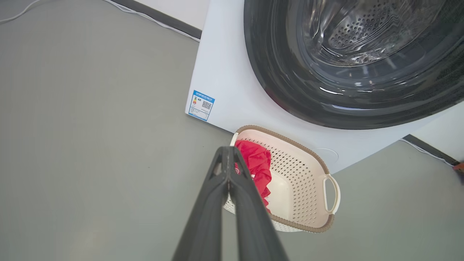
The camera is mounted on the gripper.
The blue-bordered label at 202,102 has a width of 6.9 cm.
A straight line from the blue-bordered label at 202,102 to the basket at 297,199 would be 43.6 cm long.
